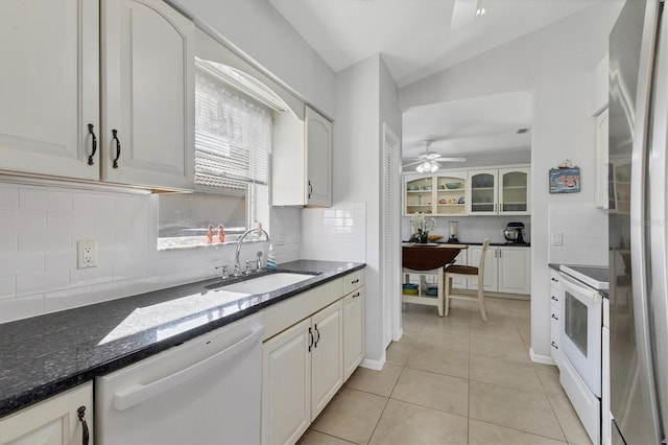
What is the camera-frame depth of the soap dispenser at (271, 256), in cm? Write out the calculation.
Edges: (270, 243), (272, 269)
Real span across the view ≈ 19.4 cm
Span in pixels = √((272 - 270)² + (269 - 243)²) = 26 px
Focal length ≈ 310 px
Distance from the camera = focal length × real span / span in pixels = 310 × 19.4 / 26 = 231.3 cm
